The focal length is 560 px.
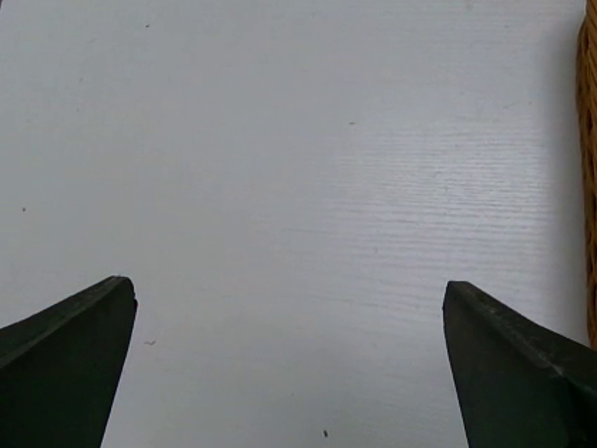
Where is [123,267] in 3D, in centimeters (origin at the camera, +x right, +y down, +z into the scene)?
(-12.1, 3.0, 38.6)

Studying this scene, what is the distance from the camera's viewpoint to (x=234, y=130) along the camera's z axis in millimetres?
387

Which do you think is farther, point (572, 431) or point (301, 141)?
point (301, 141)

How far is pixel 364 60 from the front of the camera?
374 millimetres

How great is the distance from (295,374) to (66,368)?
243 millimetres

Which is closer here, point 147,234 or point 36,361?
point 36,361

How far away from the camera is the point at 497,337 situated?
106 mm

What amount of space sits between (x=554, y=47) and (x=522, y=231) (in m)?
0.119

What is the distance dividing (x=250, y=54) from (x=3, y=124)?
0.206 metres

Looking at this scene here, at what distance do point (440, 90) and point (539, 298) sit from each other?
5.60 inches

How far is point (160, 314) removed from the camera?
1.219ft

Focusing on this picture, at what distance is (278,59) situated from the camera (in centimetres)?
39.0

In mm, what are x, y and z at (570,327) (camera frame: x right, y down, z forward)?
(153, 58, 310)

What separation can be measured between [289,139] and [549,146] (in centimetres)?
16.2

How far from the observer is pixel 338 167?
1.190 feet

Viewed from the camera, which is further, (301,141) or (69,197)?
(69,197)

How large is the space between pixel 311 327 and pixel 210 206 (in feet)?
0.350

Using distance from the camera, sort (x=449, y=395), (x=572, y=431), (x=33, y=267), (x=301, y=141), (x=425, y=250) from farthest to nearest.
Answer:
(x=33, y=267)
(x=301, y=141)
(x=425, y=250)
(x=449, y=395)
(x=572, y=431)

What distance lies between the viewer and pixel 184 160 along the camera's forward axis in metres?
0.391

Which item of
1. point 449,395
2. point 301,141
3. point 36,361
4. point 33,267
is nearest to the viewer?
point 36,361

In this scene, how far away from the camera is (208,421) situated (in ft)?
1.143

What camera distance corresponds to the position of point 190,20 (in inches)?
16.33

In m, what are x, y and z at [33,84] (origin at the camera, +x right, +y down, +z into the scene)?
(-0.208, -0.109, 0.439)
